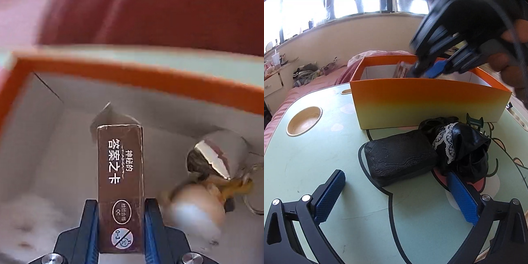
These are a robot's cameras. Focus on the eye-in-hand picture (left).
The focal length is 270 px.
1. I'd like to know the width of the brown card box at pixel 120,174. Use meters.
The brown card box at pixel 120,174 measures 0.019 m across.
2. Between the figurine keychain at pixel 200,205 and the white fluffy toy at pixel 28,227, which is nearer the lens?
Weighing the white fluffy toy at pixel 28,227 against the figurine keychain at pixel 200,205 for camera distance, the nearer is the figurine keychain.
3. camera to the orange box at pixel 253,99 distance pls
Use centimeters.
Measured from the camera, the orange box at pixel 253,99 is 10.5 cm away.
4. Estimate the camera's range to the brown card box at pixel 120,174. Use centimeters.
From the lens, the brown card box at pixel 120,174 is about 11.7 cm away.
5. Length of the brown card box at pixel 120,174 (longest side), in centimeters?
The object referred to as the brown card box at pixel 120,174 is roughly 5.6 cm long.
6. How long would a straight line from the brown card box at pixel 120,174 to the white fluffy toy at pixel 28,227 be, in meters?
As the crow flies, the brown card box at pixel 120,174 to the white fluffy toy at pixel 28,227 is 0.081 m.
